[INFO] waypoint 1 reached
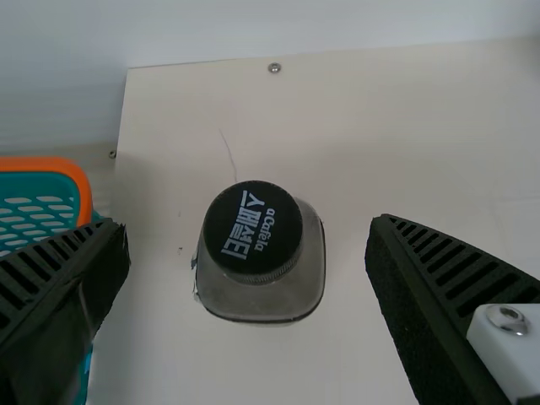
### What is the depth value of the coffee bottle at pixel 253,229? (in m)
0.125 m

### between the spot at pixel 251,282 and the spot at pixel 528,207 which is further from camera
The spot at pixel 528,207

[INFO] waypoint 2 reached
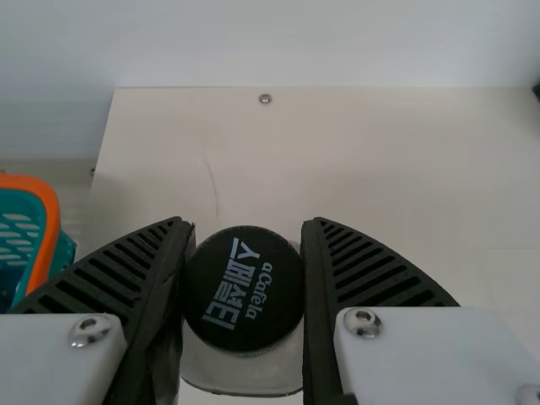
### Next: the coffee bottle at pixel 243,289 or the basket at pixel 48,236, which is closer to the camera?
The coffee bottle

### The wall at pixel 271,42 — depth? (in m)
0.324 m

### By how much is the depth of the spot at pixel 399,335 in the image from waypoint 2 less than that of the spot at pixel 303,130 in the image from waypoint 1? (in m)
0.272 m

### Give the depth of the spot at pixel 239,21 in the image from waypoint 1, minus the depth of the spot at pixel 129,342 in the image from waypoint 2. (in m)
0.263 m

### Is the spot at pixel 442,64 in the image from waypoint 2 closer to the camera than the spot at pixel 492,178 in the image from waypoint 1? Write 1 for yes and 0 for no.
0

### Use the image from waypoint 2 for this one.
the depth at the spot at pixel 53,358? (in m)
0.060 m

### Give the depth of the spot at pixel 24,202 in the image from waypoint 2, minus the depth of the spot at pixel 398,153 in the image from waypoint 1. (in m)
-0.053 m

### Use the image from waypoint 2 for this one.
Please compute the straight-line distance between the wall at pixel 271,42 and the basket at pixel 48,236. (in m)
0.258 m

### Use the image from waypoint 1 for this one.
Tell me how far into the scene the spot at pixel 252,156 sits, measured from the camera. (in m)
0.328 m

